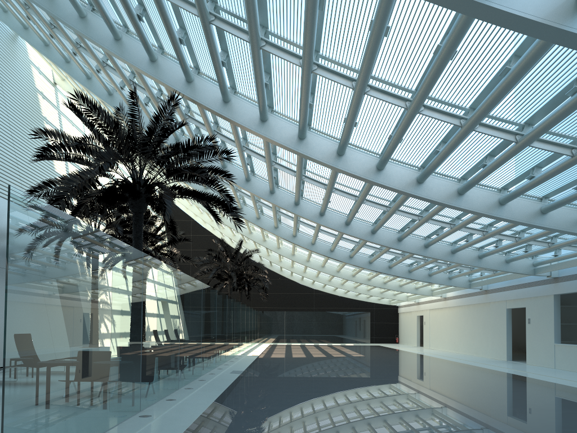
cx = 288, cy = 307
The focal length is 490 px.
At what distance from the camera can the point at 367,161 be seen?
11.1 metres

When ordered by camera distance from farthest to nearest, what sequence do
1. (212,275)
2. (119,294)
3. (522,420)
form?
1. (212,275)
2. (522,420)
3. (119,294)

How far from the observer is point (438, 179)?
1111 cm

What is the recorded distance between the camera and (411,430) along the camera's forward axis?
704 centimetres

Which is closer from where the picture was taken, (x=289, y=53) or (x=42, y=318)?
(x=42, y=318)

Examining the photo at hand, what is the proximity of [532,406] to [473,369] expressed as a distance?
333 inches

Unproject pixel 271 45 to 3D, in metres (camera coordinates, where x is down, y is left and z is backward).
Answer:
(-4.40, 0.28, -8.25)

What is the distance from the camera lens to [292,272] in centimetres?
3562

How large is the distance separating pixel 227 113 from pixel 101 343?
22.6 ft

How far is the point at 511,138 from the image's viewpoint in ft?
26.9

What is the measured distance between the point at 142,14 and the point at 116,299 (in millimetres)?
6521

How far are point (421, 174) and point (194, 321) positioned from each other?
6.56 meters

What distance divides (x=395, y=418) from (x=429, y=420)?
525 millimetres

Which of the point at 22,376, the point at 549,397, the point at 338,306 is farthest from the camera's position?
the point at 338,306

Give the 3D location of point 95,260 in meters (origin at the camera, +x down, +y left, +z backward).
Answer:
(-0.59, 2.43, -6.18)

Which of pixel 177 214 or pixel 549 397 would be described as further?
pixel 177 214

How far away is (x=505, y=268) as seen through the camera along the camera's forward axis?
17.1 metres

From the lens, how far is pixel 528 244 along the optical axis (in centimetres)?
1568

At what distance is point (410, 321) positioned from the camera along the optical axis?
1496 inches

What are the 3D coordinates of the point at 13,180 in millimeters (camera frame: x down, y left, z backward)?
(-4538, 9819, -17524)

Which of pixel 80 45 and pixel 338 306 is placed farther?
pixel 338 306

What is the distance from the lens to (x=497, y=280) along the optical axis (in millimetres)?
20141

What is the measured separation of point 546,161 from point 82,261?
8447 mm
